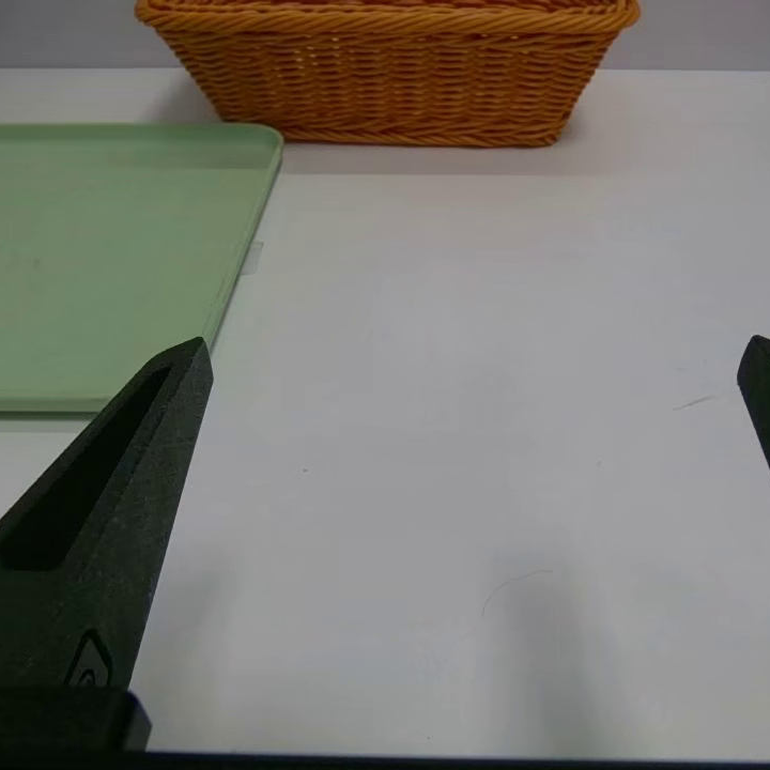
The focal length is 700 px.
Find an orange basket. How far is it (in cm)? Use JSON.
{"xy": [457, 73], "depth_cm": 40.7}
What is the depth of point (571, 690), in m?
0.186
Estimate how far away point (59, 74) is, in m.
0.559
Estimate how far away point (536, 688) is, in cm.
18.7
